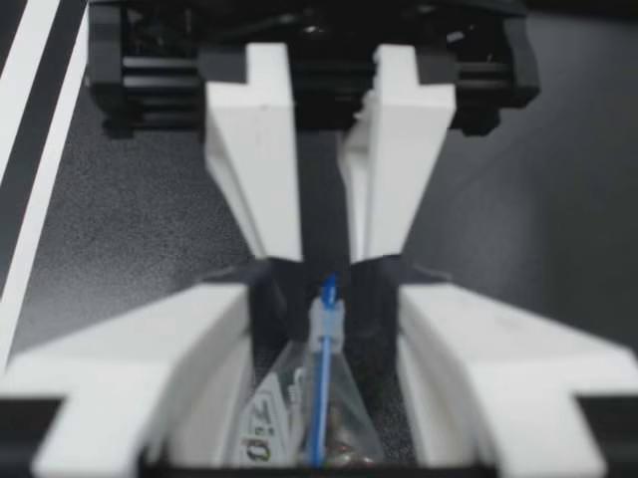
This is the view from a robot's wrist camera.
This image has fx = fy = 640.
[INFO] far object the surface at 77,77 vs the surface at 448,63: the surface at 77,77
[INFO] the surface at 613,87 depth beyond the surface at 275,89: 11 in
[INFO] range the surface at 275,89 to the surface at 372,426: 8 in
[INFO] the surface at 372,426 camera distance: 12 in
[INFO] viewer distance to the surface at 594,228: 15 in
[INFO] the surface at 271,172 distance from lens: 6 in
